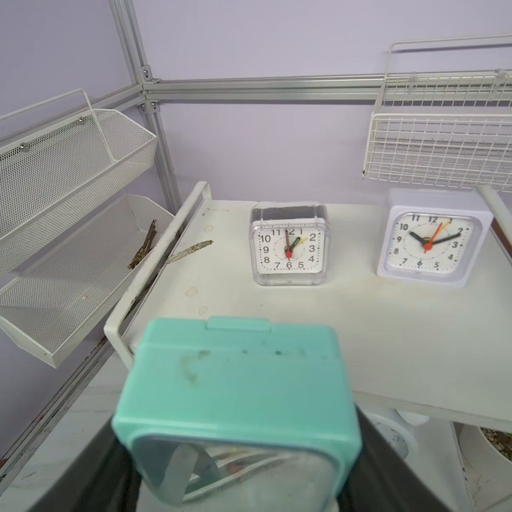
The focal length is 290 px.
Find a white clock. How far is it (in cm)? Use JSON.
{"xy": [439, 222], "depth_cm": 20.0}
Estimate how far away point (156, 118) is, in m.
0.679
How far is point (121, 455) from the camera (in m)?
0.069
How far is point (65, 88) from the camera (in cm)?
50.1
